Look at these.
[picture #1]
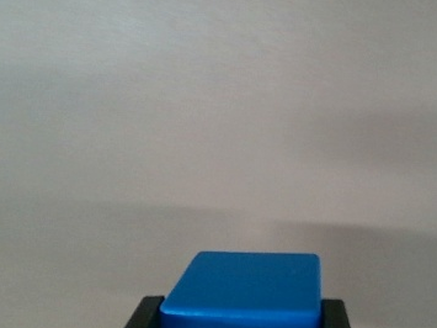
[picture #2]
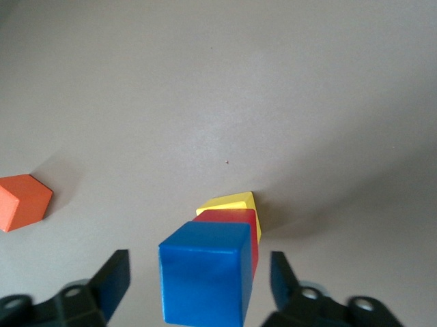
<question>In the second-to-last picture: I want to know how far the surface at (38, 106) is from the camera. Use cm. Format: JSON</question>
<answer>{"estimate_cm": 28.6}</answer>
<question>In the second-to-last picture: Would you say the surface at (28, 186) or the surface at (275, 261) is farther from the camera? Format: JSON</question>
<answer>{"estimate": "surface at (28, 186)"}</answer>
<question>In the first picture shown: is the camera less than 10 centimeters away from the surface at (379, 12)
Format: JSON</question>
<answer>{"estimate": false}</answer>
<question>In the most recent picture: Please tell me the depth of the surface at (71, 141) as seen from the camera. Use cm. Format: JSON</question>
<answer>{"estimate_cm": 33.9}</answer>
